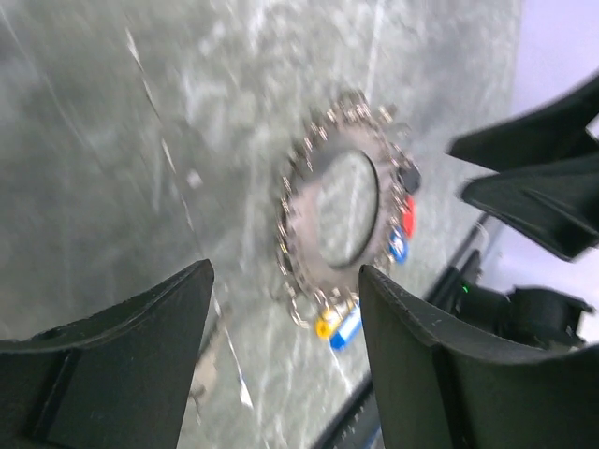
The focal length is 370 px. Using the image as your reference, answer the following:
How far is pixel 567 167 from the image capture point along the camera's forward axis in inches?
7.93

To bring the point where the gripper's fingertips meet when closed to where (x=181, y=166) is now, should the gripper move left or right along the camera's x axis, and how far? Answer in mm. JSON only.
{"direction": "left", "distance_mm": 45}

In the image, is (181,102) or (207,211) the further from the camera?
(207,211)

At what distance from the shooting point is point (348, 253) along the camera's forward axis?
0.285m

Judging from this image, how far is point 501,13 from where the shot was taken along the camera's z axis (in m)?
0.458

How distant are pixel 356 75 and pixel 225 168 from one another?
0.124 meters

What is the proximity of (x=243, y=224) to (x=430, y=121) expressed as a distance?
247 mm

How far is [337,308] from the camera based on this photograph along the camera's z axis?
28.7cm

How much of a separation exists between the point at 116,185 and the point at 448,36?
342mm

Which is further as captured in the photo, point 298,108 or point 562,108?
point 562,108

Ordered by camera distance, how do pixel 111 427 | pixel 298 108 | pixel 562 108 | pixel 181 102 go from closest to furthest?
pixel 111 427 → pixel 181 102 → pixel 298 108 → pixel 562 108

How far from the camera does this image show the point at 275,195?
20.8cm

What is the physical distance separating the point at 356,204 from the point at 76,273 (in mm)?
195

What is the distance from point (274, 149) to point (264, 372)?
0.141 meters

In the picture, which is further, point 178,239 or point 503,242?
point 503,242

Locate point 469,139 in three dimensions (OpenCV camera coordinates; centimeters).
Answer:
(12.4, -6.3, 26.4)

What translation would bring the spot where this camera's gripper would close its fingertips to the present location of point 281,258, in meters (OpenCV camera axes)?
(-0.004, 0.002, 0.074)

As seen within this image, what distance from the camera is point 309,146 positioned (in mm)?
222

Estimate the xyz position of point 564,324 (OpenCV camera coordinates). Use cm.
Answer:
(31.8, 11.6, 43.2)

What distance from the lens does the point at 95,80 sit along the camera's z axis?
0.126m

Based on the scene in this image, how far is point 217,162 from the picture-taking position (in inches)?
6.80

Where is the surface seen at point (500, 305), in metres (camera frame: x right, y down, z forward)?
(0.270, 0.105, 0.486)

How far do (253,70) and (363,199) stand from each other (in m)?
0.142

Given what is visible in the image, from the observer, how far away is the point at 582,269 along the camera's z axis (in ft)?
2.250

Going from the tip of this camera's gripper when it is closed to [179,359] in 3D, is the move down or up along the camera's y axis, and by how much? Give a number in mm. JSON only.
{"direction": "down", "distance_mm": 23}

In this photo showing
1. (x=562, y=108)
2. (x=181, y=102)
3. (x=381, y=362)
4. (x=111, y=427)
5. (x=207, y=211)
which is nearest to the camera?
(x=111, y=427)

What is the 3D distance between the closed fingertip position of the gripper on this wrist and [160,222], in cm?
5.7
